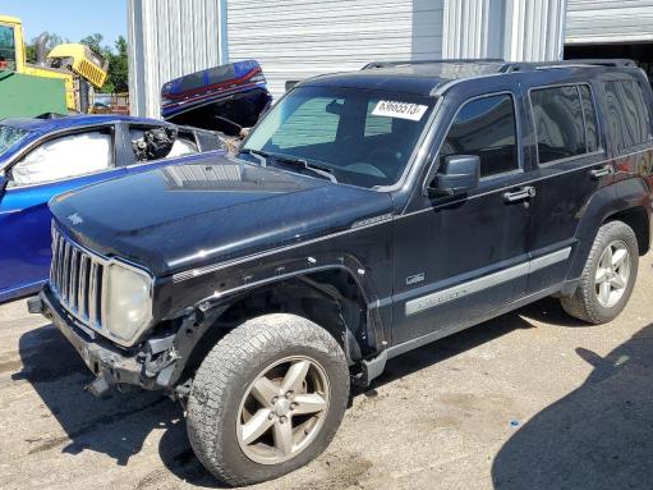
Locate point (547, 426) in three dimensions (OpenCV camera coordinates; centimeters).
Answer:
(125, 103, 388)

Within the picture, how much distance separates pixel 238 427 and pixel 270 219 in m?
0.98

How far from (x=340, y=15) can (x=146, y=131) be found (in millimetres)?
6288

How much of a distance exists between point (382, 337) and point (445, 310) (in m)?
0.49

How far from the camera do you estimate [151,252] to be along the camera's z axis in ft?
10.1

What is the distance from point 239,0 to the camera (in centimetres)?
1330

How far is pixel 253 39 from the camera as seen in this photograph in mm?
13253

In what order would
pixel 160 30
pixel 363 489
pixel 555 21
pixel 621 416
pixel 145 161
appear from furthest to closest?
pixel 160 30, pixel 555 21, pixel 145 161, pixel 621 416, pixel 363 489

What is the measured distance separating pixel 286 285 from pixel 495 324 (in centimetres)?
259

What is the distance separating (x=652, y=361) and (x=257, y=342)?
3.01 meters

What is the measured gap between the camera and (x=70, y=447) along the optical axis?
3817 mm

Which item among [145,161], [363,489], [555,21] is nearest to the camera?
[363,489]

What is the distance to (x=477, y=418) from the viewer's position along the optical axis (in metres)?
3.98

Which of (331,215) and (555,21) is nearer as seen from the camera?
(331,215)

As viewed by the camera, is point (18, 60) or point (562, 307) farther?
point (18, 60)

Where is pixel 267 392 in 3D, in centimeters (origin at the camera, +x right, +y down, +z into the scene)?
(-28, 70, 331)

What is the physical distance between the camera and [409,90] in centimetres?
415

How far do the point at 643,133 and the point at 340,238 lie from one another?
3.31m

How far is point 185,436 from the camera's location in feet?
12.8

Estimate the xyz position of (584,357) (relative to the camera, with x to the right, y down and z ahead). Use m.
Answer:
(1.82, 0.80, 4.82)

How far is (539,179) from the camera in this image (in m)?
4.45

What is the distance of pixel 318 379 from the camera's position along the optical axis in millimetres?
3487

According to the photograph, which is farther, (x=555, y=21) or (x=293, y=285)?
(x=555, y=21)
